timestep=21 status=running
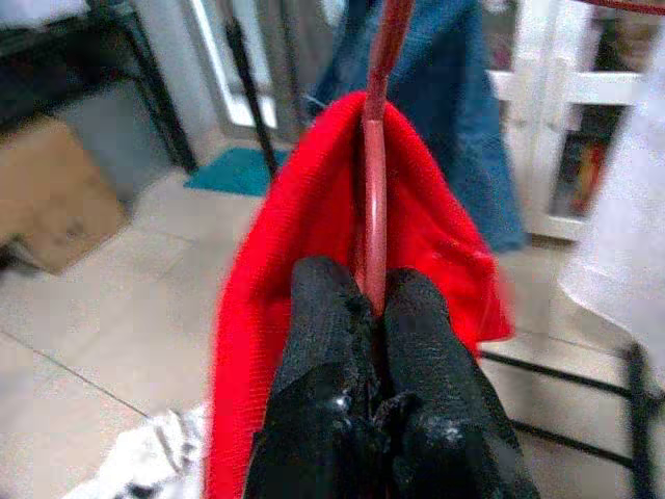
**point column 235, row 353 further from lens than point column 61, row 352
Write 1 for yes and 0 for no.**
0

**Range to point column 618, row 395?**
838 mm or so.

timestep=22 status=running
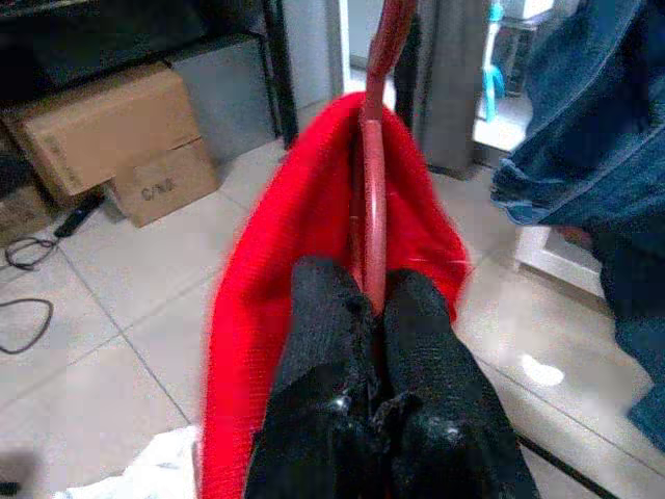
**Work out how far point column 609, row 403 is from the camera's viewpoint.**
Roughly 804 mm.

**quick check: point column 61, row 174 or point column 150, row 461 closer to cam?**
Point column 150, row 461, I think.

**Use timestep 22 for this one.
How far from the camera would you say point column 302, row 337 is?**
69 mm from the camera.

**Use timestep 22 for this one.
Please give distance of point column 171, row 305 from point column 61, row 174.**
My estimate is 477 mm.

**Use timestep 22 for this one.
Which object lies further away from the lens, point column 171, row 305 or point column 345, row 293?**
That would be point column 171, row 305.

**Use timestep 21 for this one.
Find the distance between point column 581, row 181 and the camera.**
1027 mm, roughly.

